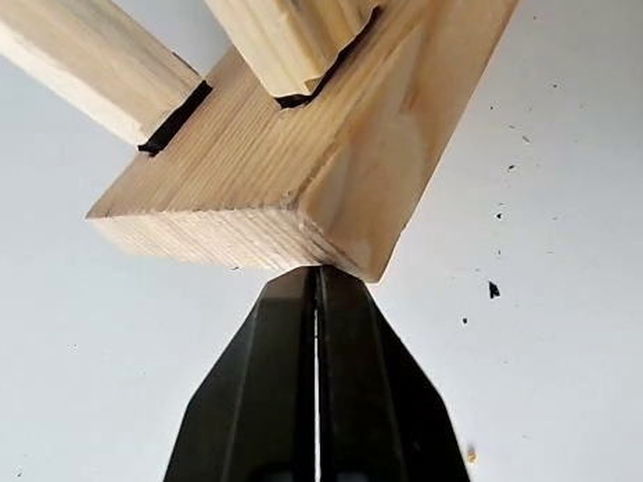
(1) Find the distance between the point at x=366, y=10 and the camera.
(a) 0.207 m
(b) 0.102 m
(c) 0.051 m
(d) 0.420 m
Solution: b
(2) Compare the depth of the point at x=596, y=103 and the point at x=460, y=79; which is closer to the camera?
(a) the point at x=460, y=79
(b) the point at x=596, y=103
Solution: a
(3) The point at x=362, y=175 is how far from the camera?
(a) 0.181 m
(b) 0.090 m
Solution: b
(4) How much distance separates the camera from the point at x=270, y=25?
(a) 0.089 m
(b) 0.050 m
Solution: a
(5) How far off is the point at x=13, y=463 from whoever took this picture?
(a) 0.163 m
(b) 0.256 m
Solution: a
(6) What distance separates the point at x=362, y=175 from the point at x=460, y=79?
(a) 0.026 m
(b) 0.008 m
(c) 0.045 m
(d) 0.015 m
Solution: c
